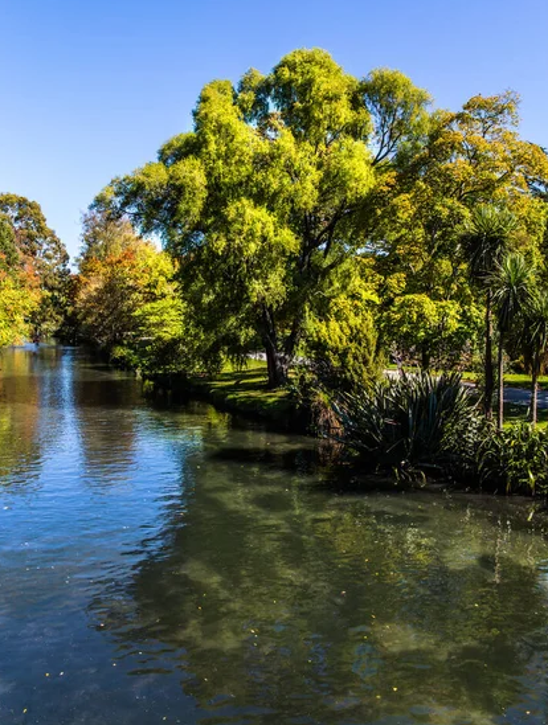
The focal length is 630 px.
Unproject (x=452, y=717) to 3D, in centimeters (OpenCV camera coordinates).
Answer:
(223, 445, 789)

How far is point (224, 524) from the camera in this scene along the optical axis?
50.6 ft

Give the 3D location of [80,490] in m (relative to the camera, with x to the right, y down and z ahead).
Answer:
(-5.63, 3.70, 18.27)

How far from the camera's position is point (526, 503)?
55.9 feet

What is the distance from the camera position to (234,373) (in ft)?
148

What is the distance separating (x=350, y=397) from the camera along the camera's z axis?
2211cm

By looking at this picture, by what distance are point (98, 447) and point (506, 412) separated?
15927mm

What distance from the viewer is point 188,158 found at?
34757 millimetres

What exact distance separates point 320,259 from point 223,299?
6588 mm

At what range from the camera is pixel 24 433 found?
26631 mm

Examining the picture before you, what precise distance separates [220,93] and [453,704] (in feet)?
122

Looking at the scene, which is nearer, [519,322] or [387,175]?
[519,322]

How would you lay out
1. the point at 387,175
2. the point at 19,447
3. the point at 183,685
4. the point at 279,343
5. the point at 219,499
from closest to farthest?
the point at 183,685, the point at 219,499, the point at 19,447, the point at 387,175, the point at 279,343

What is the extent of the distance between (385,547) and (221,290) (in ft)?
66.6

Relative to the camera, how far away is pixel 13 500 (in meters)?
17.0

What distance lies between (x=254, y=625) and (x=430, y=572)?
423 cm

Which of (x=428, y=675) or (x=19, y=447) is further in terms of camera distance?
(x=19, y=447)

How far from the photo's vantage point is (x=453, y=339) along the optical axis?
25202 millimetres

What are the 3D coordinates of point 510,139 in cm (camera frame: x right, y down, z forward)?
(923, -871, 2458)

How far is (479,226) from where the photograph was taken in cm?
1887

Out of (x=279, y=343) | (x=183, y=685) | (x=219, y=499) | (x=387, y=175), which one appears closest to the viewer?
(x=183, y=685)

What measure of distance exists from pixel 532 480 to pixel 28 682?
1342 centimetres

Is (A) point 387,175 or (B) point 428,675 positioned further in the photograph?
(A) point 387,175
